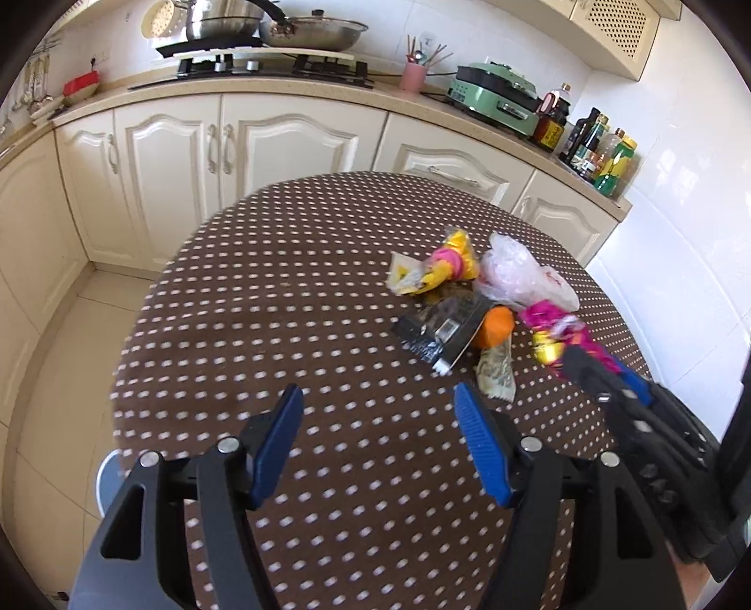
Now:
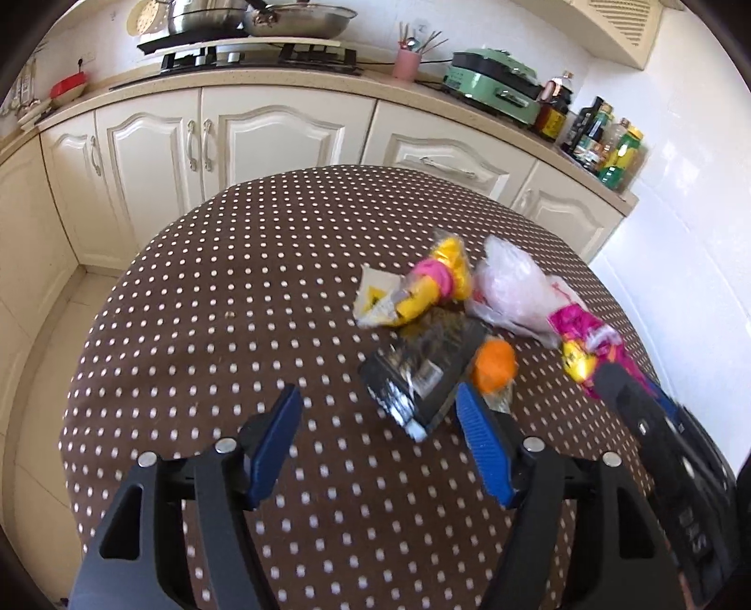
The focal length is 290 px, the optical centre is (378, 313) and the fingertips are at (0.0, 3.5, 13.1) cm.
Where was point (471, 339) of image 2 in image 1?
[480, 307]
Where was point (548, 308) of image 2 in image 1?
[543, 289]
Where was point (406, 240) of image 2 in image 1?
[423, 235]
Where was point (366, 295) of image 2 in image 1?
[396, 271]
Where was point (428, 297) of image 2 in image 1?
[444, 274]
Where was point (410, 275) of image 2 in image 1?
[428, 260]
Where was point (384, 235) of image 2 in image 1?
[405, 231]
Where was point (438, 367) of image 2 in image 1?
[457, 322]
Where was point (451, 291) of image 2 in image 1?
[461, 272]
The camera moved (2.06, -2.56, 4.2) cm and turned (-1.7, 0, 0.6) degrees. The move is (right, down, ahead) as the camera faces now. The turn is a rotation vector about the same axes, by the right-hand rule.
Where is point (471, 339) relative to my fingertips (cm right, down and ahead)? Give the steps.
Match in image 1: (480, 307)
Lens distortion: small
Without the rotation = (480, 307) rotated by (1.7, 0, -0.6) degrees = (480, 297)
Parallax in y = 297 - 339 = -42 px
Pixels from centre = 297 - 313 = -16 px
Depth = (focal length * move down - pixels from centre * move ahead) / parallax = (290 * (-2.56) - (-16) * 4.2) / (-42) = (-742.4 - (-67.2)) / (-42) = -675.2 / (-42) = 16.1 cm
Right of the camera ~ 5.4 cm
Down from the camera ~ 1.5 cm
Offset = (right, down, depth) - fingertips = (5.4, 1.5, 16.1) - (0.0, 3.5, 13.1) = (5.4, -2.0, 3.0) cm
Between the fingers? no
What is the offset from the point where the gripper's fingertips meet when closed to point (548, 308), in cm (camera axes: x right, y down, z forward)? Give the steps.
Match in image 1: (543, 289)
Lens distortion: too large to triangulate
Estimated depth ~ 17.4 cm
Right of the camera ~ 11.7 cm
Down from the camera ~ -0.4 cm
Offset = (right, down, depth) - fingertips = (11.7, -0.4, 17.4) - (0.0, 3.5, 13.1) = (11.7, -3.9, 4.3) cm
Between the fingers? no
